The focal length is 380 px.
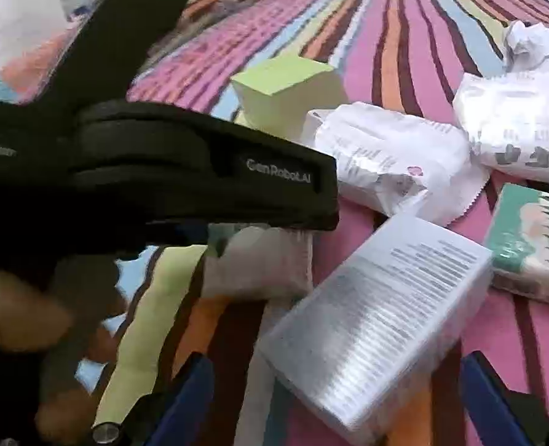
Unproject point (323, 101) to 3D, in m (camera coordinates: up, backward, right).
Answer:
(0.087, -0.257, 0.032)

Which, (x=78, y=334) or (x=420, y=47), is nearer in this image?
(x=78, y=334)

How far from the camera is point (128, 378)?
0.17m

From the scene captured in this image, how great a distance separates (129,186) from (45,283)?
4.3 cm

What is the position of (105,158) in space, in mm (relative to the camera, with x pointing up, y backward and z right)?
(14, -72, -35)

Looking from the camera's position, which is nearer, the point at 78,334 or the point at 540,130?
the point at 78,334

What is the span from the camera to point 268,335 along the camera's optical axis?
4.95 inches

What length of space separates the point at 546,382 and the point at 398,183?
4.39 inches

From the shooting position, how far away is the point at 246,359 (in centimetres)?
15.6

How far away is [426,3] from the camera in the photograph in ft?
1.89

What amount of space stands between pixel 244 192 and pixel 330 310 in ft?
0.18

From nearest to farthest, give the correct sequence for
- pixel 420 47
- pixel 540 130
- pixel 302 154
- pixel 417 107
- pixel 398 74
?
pixel 302 154 < pixel 540 130 < pixel 417 107 < pixel 398 74 < pixel 420 47

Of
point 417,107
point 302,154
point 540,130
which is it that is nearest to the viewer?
point 302,154

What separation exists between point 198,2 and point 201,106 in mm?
594

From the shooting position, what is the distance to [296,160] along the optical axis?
0.11 meters

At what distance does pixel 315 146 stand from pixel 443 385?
14.1cm

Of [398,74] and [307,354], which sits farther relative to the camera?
[398,74]

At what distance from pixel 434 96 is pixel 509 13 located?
1.288 feet

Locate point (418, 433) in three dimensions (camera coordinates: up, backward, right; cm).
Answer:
(-7.4, -11.0, 4.8)

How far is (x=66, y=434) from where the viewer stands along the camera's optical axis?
0.08 metres

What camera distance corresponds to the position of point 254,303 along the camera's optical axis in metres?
0.18

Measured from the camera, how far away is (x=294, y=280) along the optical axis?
0.16 metres

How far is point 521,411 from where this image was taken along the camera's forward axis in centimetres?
6.8
